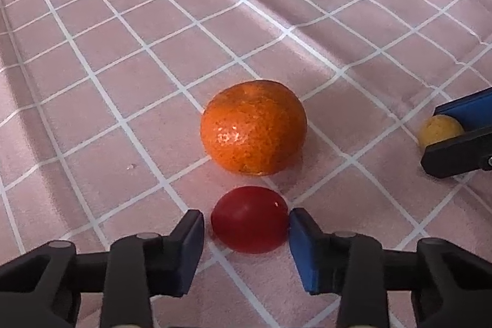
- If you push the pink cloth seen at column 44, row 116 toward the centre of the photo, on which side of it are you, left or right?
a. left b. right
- a.
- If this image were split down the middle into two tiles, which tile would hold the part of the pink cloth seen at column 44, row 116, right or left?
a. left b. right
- a.
